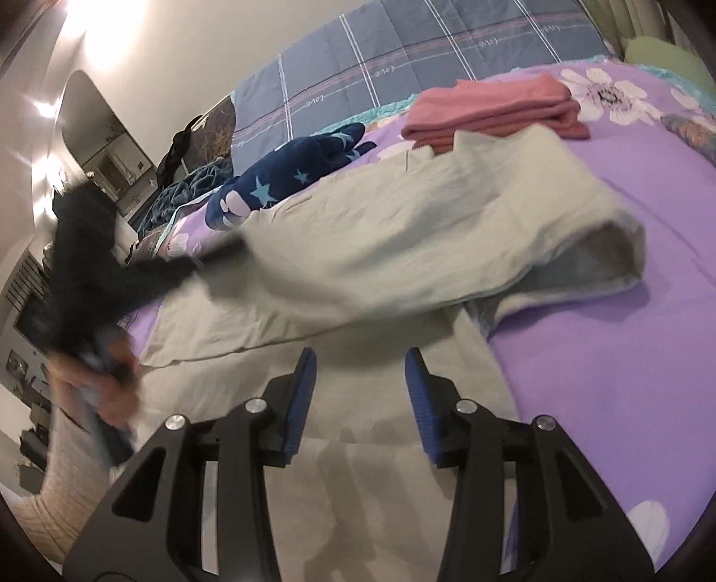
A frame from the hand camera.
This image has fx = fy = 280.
Question: I want to know how far the point at (582, 316) is from the camera. Use mm. No need to be exact. Answer in a sentence.
Answer: It's about 95 millimetres away.

Question: depth of the point at (439, 511)
Use mm. No need to be exact. Answer in a sentence.
Answer: The camera is 71 millimetres from the point at (439, 511).

Question: Say whether the point at (432, 305) is located less than 200 millimetres from the camera that shot this.
Answer: Yes

Question: Would you say the point at (533, 292) sits under 300 millimetres away from the camera?
Answer: Yes

